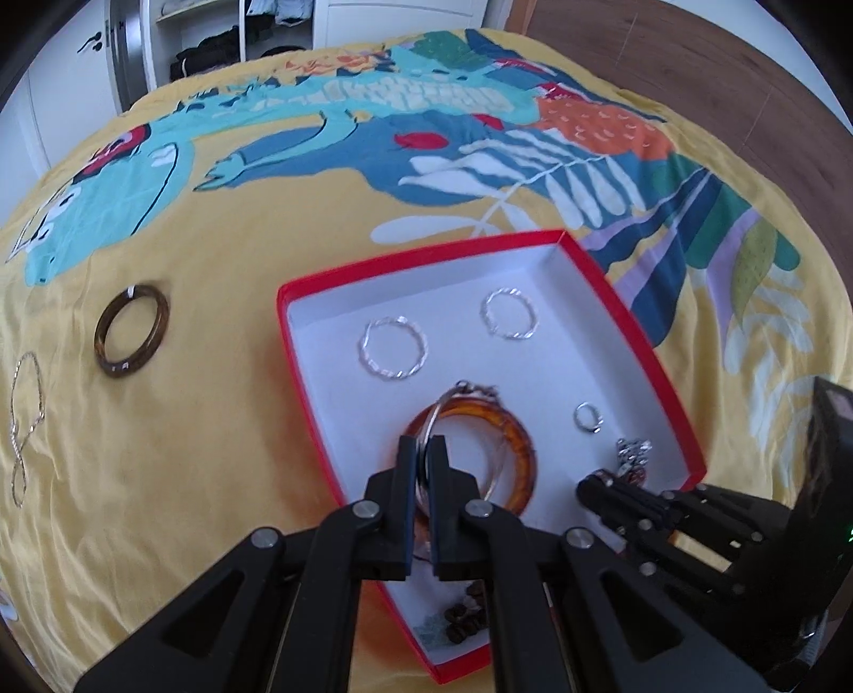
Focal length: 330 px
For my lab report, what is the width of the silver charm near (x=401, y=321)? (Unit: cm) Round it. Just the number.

4

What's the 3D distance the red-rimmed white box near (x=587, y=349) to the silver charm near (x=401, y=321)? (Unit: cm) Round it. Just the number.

13

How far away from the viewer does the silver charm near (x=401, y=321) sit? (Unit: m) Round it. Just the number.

0.20

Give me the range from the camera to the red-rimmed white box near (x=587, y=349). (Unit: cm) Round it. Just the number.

21

